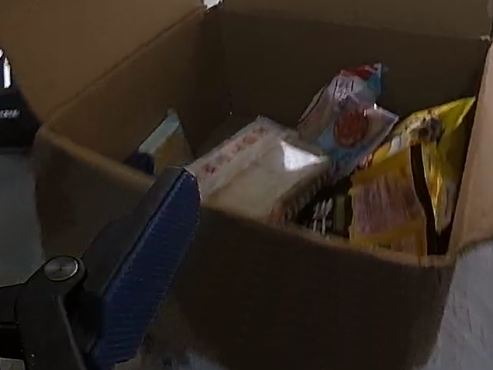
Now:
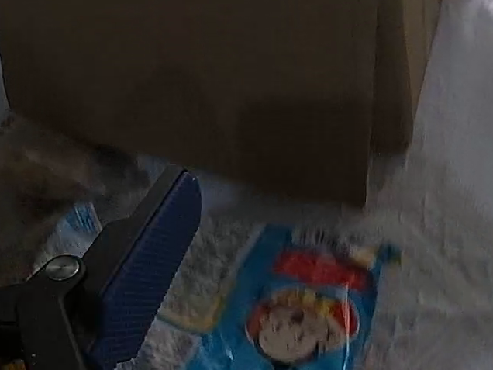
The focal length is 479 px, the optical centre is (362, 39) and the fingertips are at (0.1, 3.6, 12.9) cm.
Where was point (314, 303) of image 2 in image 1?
out of view
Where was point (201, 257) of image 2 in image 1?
out of view
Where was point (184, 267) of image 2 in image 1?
out of view
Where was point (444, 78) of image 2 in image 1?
[462, 299]
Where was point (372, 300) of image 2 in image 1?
out of view
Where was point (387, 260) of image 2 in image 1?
out of view
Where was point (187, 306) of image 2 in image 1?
out of view
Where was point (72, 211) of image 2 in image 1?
out of view
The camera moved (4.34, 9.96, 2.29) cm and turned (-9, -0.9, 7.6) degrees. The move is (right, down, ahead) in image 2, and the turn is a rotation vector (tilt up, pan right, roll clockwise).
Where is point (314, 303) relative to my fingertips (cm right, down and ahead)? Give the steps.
Same point in image 1: out of view, so can't triangulate
Depth by eye: about 15.2 cm
Right of the camera: about -1.7 cm
Down from the camera: about 9.5 cm
Offset = (right, down, depth) - fingertips = (-1.7, 9.5, 15.2) - (0.1, 3.6, 12.9) = (-1.8, 5.9, 2.3) cm
Between the fingers? no
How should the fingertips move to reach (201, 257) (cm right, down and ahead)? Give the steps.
Same point in image 1: out of view, so can't triangulate
Depth by eye: about 17.3 cm
Right of the camera: about -6.6 cm
Down from the camera: about 8.9 cm
Offset = (right, down, depth) - fingertips = (-6.6, 8.9, 17.3) - (0.1, 3.6, 12.9) = (-6.7, 5.3, 4.4) cm
Between the fingers? no
